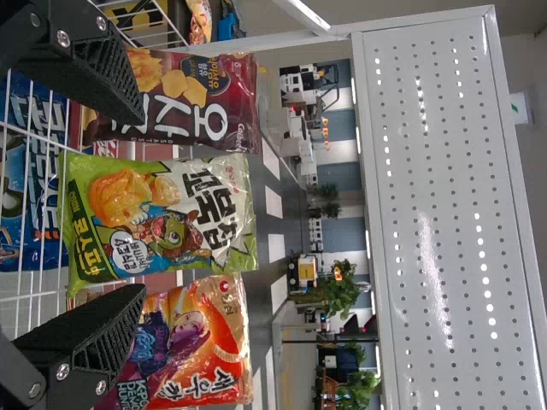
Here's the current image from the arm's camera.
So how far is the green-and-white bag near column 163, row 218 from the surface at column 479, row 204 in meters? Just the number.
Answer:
0.388
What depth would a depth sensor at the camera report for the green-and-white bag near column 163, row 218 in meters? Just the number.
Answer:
0.390
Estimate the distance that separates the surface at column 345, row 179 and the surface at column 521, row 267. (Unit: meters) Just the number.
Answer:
8.527
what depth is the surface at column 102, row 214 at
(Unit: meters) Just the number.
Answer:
0.372
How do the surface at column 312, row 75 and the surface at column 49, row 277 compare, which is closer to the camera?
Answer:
surface at column 49, row 277
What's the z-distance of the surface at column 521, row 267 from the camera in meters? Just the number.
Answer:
0.406
